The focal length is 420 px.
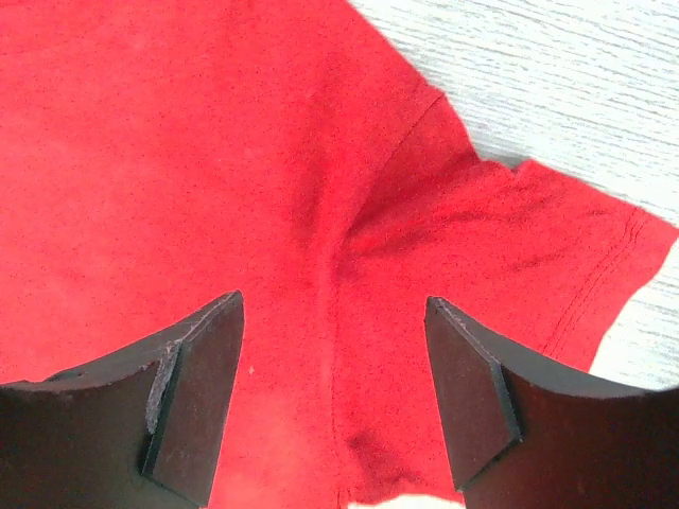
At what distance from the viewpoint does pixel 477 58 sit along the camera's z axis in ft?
0.64

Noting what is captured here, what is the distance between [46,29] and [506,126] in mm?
221

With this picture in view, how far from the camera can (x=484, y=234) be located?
21.1cm

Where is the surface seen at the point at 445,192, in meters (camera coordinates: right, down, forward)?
(0.052, -0.031, 0.206)

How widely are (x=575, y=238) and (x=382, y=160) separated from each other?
0.11 m

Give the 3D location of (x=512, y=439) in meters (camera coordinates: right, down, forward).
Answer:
(0.031, 0.034, 0.074)

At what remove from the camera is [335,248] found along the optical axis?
0.21 metres

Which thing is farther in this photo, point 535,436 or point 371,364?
point 371,364

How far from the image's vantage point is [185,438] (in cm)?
9.4

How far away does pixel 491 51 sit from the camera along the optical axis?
0.641 feet

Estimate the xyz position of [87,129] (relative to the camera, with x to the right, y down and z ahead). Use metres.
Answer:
(-0.123, -0.060, 0.200)

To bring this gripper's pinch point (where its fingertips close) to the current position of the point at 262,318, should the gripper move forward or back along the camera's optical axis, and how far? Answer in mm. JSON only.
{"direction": "forward", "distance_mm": 69}

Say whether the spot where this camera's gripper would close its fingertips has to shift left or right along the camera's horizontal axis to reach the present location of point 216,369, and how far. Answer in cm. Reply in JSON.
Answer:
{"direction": "left", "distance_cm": 3.2}

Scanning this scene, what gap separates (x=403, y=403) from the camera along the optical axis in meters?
0.23

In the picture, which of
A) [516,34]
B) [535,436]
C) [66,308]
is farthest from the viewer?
[66,308]

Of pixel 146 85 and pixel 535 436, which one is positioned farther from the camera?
pixel 146 85

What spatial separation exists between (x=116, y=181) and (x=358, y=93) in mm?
127

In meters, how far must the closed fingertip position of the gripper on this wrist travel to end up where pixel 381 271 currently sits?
0.07

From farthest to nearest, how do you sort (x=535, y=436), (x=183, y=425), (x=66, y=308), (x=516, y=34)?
(x=66, y=308), (x=516, y=34), (x=183, y=425), (x=535, y=436)

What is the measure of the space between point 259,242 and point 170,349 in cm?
12.3

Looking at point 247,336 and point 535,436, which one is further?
point 247,336

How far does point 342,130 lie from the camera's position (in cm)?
20.0

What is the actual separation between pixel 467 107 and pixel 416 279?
0.09m

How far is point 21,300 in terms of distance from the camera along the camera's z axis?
21.7 cm

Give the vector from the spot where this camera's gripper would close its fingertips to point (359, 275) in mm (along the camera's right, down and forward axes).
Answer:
(12, -7, 65)

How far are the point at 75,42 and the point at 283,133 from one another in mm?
104

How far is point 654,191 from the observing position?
0.21m
